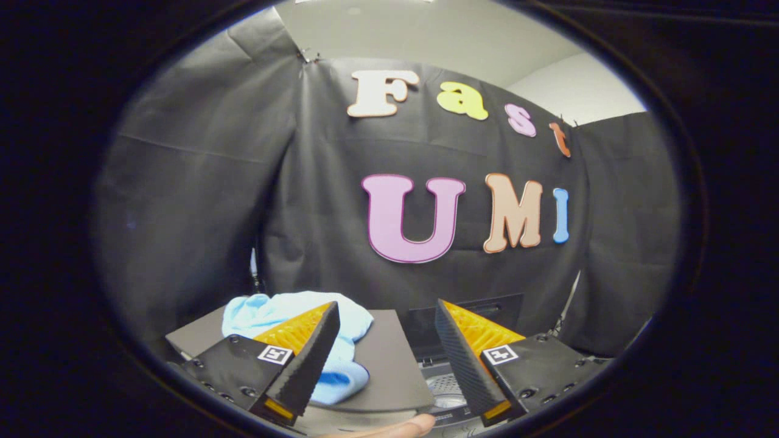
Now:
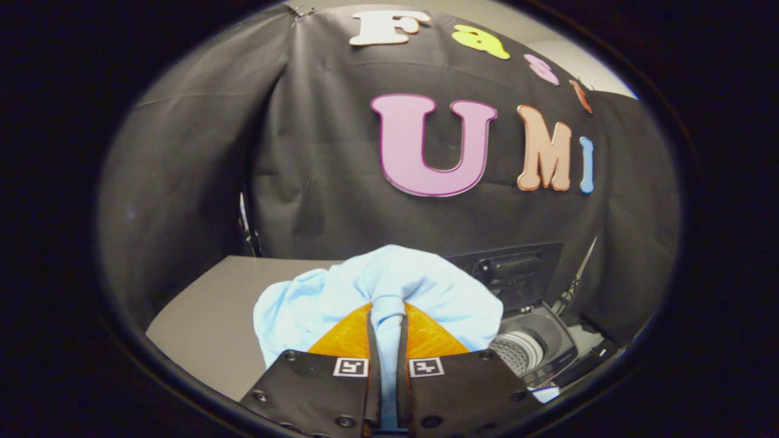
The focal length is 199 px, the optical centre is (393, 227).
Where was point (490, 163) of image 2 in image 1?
[458, 233]
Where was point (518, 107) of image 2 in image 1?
[487, 176]
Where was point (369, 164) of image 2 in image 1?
[359, 235]
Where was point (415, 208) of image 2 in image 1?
[395, 272]
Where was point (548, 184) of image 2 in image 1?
[515, 243]
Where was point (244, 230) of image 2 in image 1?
[252, 276]
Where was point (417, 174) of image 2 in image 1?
[396, 245]
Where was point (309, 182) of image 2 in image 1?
[310, 246]
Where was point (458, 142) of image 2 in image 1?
[431, 216]
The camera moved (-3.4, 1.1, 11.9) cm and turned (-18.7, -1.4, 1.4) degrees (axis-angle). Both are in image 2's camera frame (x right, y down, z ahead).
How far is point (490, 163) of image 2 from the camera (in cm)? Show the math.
Match in image 1: (458, 233)
Lens distortion: too large to triangulate
Depth by eye ≈ 44.7 cm
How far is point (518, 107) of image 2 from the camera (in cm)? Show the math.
Match in image 1: (487, 176)
Lens distortion: too large to triangulate
Depth by eye ≈ 36.9 cm
